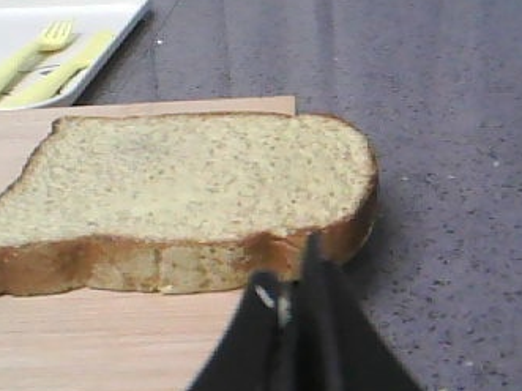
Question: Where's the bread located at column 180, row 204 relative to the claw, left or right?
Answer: left

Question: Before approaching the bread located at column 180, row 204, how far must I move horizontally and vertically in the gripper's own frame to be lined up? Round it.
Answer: left: 4 cm, down: 6 cm

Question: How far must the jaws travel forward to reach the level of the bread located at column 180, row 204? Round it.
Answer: 15 cm

